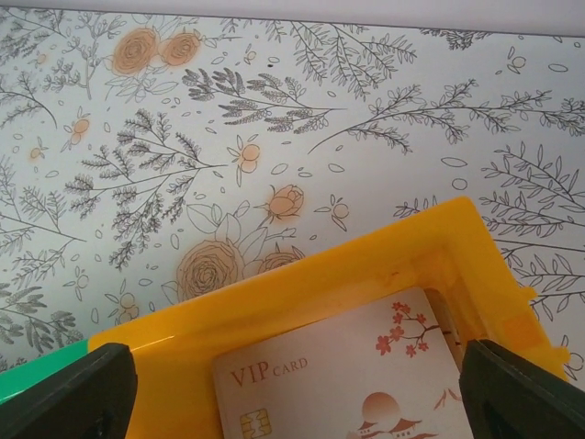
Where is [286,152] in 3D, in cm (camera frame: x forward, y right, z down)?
(21.3, -0.3, -3.6)

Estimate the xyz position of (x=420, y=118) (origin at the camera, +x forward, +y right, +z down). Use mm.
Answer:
(193, 63, -50)

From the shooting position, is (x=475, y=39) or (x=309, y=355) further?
(x=475, y=39)

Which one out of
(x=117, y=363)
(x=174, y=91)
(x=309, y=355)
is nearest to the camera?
(x=117, y=363)

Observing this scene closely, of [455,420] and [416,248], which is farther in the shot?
[455,420]

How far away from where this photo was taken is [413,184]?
0.185 meters

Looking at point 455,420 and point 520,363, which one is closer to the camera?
point 520,363

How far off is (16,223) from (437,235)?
0.921 ft

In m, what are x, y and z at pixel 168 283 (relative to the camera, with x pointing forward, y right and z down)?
(0.213, -0.067, 0.034)

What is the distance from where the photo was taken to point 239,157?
0.222 meters

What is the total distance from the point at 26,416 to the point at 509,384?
8.5 cm

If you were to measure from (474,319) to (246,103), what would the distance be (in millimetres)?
178

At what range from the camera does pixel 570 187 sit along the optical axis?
16.2 cm

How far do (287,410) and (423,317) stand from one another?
60mm

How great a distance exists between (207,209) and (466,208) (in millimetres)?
150

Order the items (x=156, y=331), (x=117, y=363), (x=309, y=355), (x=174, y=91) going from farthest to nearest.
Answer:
1. (x=174, y=91)
2. (x=309, y=355)
3. (x=156, y=331)
4. (x=117, y=363)

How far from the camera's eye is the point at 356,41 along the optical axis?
0.721 ft

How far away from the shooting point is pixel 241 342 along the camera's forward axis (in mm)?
147

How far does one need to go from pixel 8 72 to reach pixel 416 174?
0.341 meters

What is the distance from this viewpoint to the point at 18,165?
0.285 meters

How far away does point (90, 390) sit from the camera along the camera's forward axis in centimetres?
7.8

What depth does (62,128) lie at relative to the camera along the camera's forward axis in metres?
0.281

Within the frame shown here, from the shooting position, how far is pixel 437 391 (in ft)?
0.427
